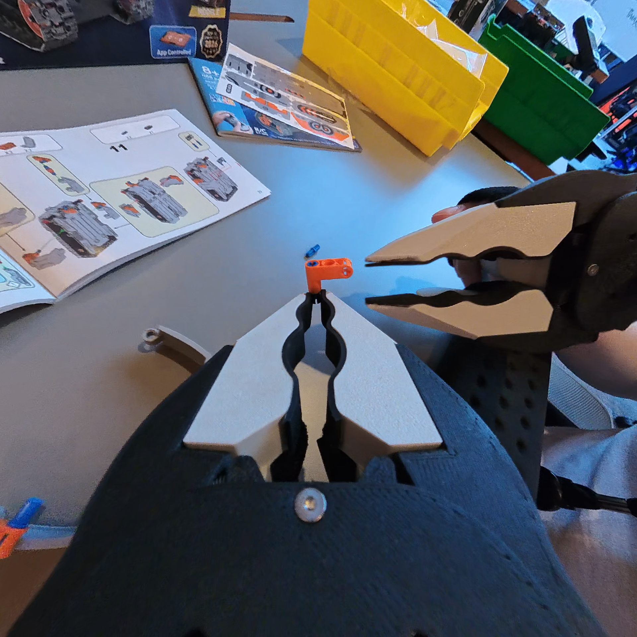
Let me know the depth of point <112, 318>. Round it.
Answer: Its depth is about 16 centimetres.
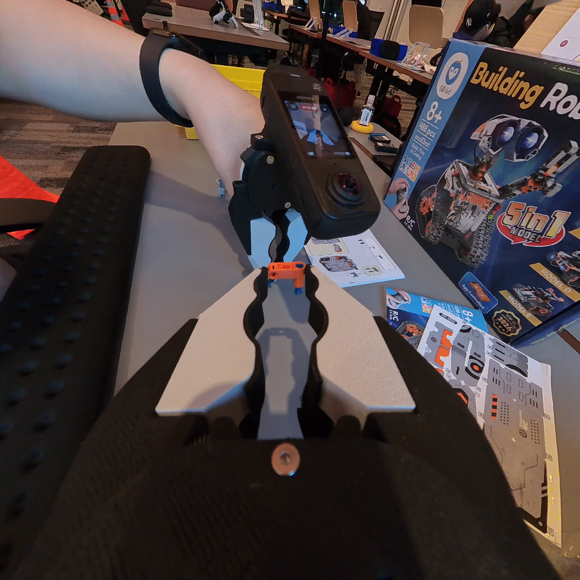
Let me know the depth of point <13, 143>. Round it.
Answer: Its depth is about 179 centimetres.
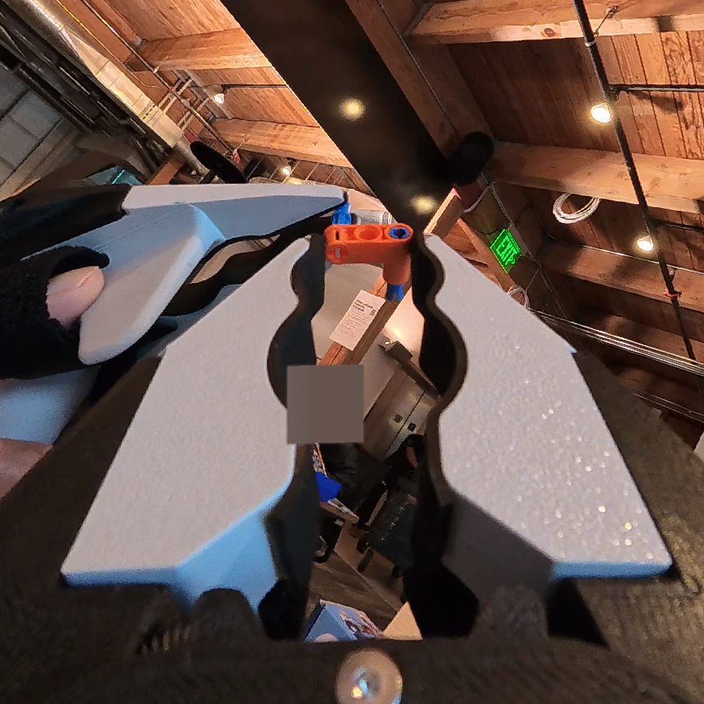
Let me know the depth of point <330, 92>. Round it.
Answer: Its depth is about 318 centimetres.
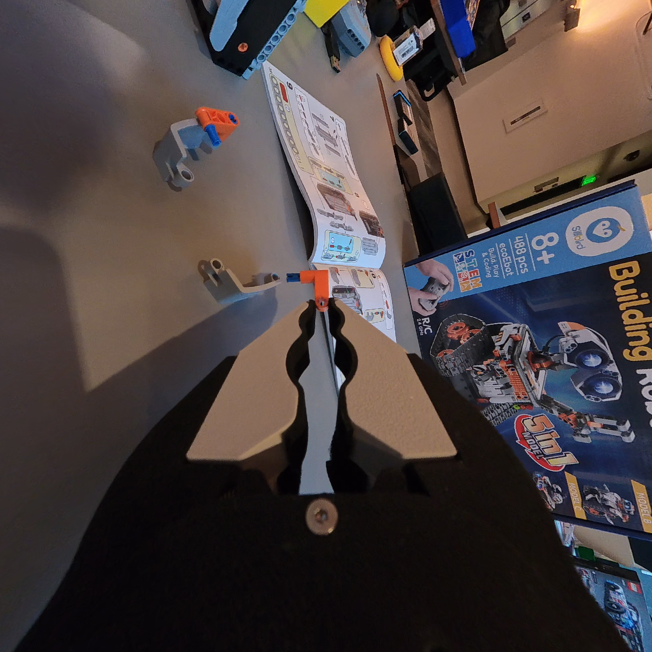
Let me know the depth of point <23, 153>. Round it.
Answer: Its depth is about 11 centimetres.
